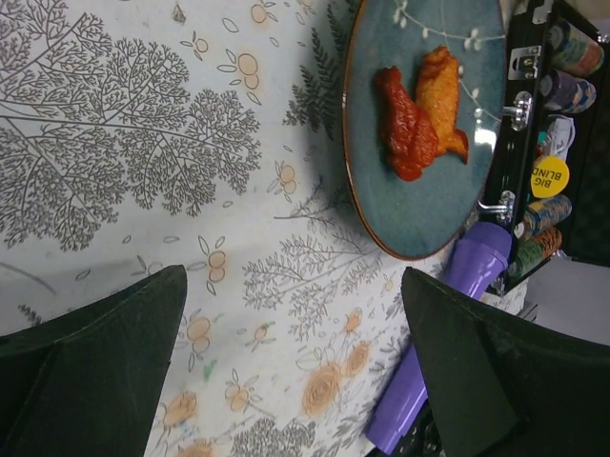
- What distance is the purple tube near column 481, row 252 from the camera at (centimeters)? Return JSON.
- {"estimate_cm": 34.9}
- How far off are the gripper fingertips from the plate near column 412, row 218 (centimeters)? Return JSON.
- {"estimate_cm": 16.0}
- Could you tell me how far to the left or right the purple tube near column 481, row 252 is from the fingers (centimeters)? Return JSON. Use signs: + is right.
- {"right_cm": 17.3}
